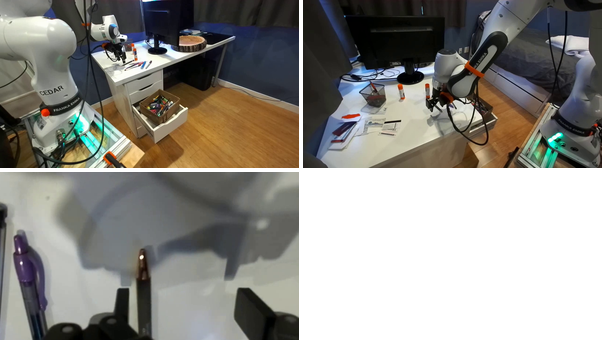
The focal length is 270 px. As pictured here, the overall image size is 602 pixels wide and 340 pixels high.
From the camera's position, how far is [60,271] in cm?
17.6

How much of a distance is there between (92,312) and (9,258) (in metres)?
0.067

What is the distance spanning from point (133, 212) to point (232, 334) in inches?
5.09

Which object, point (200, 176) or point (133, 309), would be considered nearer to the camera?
point (200, 176)

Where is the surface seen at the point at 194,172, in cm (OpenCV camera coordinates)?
(2.6, -4.9, 16.3)

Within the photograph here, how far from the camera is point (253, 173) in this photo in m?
0.168

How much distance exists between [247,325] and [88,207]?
11.4 cm

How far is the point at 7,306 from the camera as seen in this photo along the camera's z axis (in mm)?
181

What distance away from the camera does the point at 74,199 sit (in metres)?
0.159

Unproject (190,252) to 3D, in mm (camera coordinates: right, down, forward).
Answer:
(27, -2, 183)

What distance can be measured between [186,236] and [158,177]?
0.138 feet

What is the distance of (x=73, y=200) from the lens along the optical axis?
6.28 inches

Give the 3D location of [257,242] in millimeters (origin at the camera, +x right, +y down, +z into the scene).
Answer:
(73, -9, 188)

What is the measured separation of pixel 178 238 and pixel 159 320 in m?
0.067

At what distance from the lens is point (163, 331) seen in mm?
208

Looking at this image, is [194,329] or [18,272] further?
[194,329]

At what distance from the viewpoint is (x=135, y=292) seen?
0.190 meters

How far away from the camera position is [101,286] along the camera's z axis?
0.185 m

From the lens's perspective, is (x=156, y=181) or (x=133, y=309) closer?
(x=156, y=181)

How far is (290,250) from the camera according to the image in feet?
0.638

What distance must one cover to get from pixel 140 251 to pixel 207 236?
45 mm
